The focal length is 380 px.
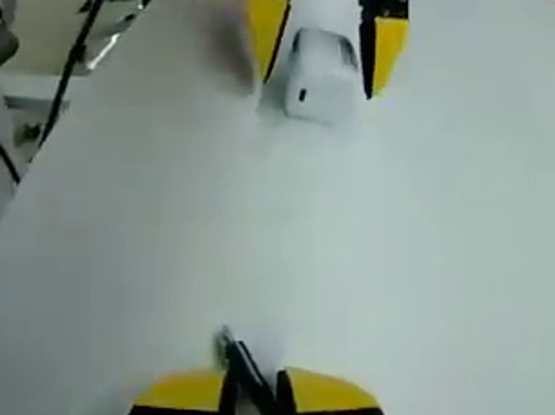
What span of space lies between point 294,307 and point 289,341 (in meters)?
0.014

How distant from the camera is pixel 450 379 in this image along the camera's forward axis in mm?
138

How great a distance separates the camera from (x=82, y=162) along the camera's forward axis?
0.162 m

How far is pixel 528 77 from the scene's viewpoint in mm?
361

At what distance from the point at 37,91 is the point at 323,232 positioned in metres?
0.449

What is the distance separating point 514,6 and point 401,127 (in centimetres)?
67.5

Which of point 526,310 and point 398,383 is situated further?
point 526,310

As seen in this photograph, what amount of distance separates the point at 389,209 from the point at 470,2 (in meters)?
0.514

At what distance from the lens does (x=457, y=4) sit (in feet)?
1.490

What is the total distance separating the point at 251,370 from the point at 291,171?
9.8cm

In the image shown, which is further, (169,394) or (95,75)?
(95,75)

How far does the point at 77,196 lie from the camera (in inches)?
5.93

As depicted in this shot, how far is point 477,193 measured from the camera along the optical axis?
209 millimetres

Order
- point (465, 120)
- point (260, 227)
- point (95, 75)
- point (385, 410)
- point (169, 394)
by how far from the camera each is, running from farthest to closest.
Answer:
point (465, 120) → point (95, 75) → point (260, 227) → point (385, 410) → point (169, 394)

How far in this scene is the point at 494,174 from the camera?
0.736 feet

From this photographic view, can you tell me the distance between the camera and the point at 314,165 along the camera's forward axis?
19.0 cm

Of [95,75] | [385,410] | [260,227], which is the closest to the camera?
[385,410]

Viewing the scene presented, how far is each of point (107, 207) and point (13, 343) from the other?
2.76 inches

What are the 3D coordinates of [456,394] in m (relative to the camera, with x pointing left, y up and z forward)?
(-0.076, -0.078, 0.134)

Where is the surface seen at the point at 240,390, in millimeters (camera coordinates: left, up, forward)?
(12, -63, 121)

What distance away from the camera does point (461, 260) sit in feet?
0.578

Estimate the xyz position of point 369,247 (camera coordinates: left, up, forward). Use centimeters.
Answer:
(-4.1, -1.8, 16.9)

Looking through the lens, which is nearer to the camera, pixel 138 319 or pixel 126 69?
pixel 138 319
